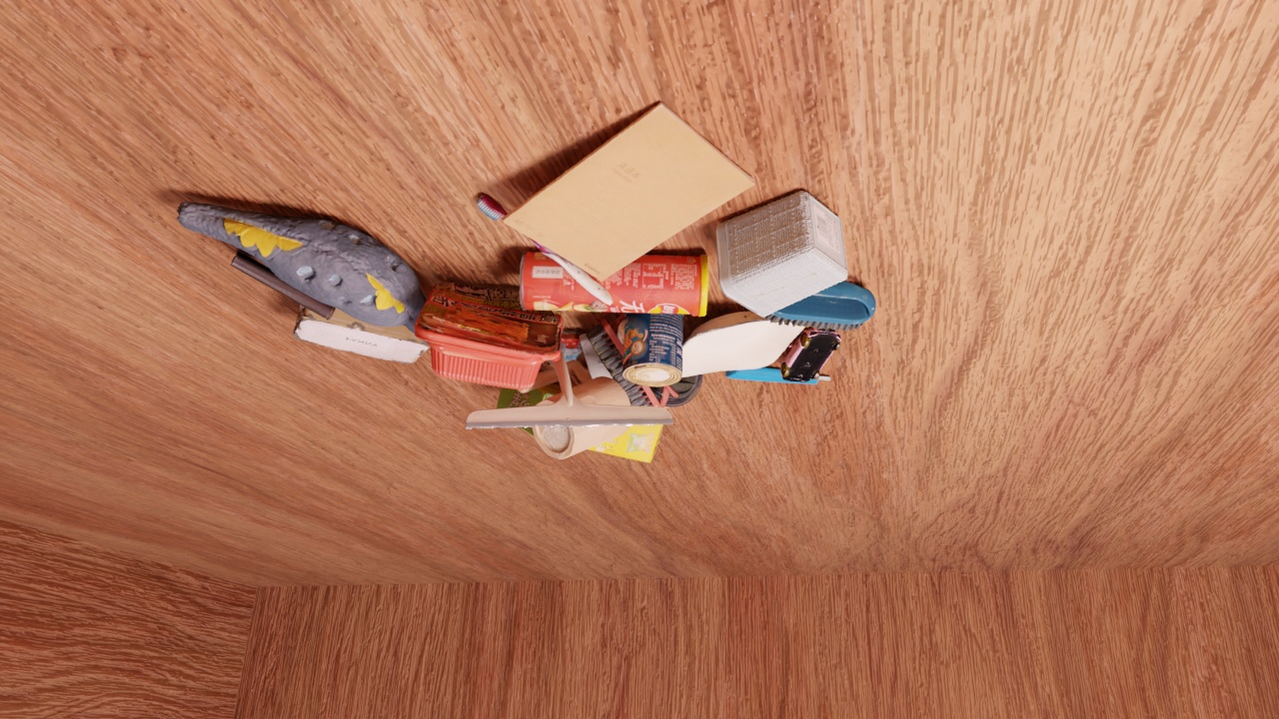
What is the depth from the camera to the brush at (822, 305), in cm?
110.0
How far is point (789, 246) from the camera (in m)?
0.93
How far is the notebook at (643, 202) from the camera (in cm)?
91.9
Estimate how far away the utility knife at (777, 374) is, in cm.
137.4
